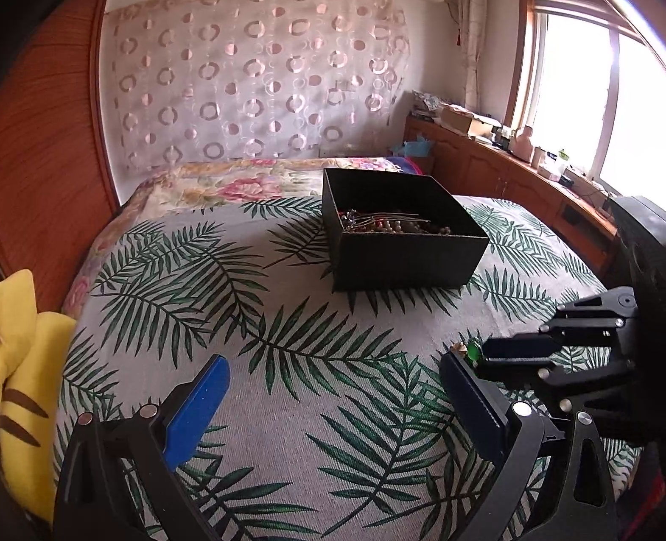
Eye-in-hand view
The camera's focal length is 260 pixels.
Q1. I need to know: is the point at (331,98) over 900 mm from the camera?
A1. yep

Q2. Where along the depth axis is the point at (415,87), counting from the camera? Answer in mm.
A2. 1755 mm, roughly.

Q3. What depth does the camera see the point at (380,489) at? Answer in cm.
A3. The depth is 10.1 cm.

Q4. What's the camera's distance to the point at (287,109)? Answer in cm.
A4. Maybe 167.1 cm.

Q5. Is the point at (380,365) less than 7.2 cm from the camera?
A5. nope

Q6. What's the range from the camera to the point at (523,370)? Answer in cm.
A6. I'd say 11.9 cm.

